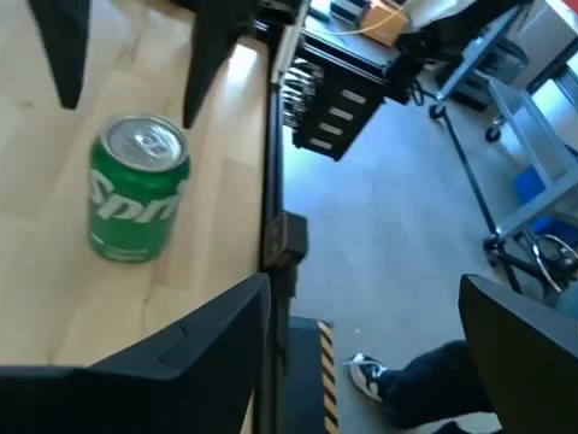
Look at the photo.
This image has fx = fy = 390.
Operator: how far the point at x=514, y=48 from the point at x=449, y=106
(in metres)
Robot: 0.60
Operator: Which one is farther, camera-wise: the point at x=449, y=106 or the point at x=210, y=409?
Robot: point at x=449, y=106
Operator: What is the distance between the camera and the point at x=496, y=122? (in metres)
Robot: 3.11
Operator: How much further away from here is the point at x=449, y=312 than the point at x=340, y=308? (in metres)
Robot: 0.22
